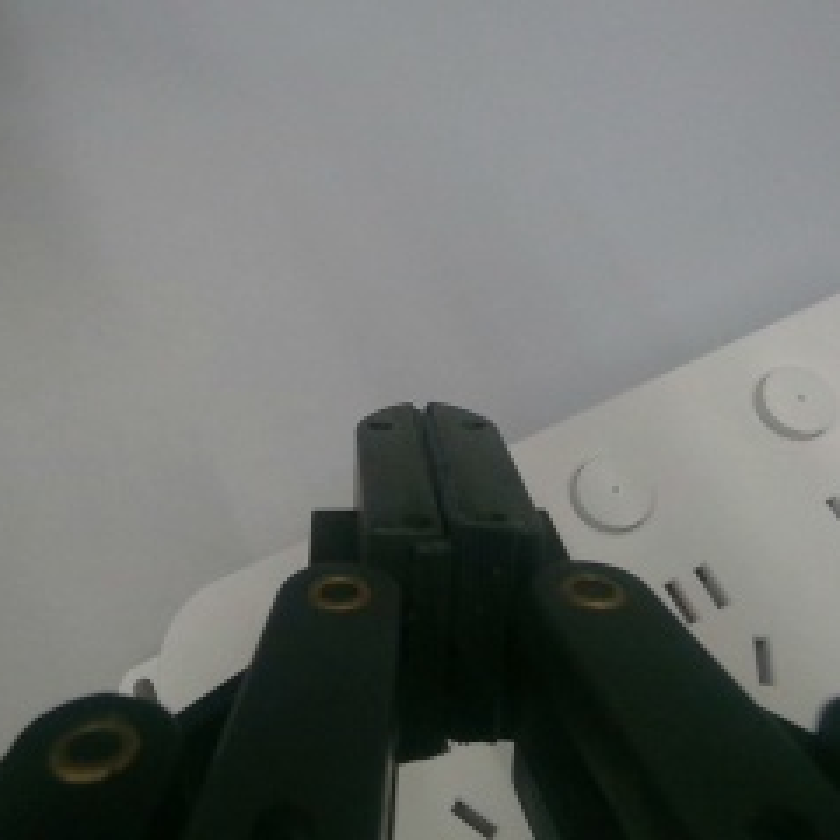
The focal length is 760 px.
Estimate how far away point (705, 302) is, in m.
0.19
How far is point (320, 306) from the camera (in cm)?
19.3
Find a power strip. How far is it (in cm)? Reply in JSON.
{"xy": [827, 481], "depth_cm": 13.8}
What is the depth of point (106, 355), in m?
0.19
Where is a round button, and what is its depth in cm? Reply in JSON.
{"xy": [796, 393], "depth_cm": 14.4}
